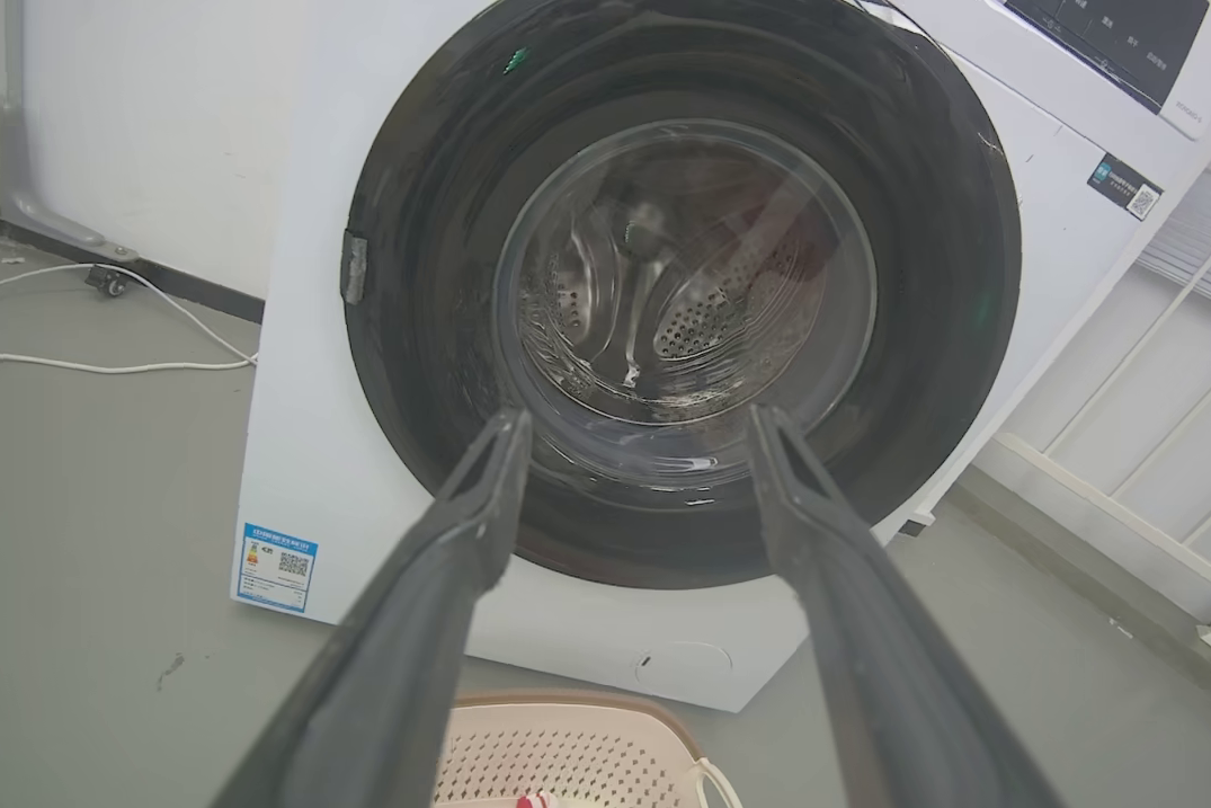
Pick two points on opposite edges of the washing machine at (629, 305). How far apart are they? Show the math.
Physical size: about 63.5 cm
Edge pixels: (274, 254), (1047, 365)
Size in pixels = sqrt((1047 - 274)^2 + (365 - 254)^2) = 781 px
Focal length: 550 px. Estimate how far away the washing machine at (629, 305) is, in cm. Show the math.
Distance = focal length * physical size / size in pixels = 550 * 63.5 / 781 = 44.7 cm
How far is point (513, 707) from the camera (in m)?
0.484
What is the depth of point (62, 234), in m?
0.889
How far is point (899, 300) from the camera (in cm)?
42.3
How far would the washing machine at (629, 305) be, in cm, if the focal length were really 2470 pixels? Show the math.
Distance = focal length * physical size / size in pixels = 2470 * 63.5 / 781 = 200.8 cm
